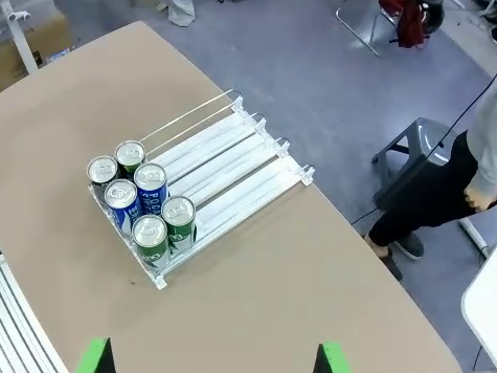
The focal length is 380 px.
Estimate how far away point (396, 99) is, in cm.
202.8
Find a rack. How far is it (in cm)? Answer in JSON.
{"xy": [230, 167], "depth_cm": 75.1}
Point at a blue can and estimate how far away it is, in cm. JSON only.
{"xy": [149, 176], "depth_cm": 58.0}
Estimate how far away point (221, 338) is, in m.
0.638
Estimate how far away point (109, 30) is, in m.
2.087
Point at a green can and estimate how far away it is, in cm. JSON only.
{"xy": [179, 211], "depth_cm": 56.3}
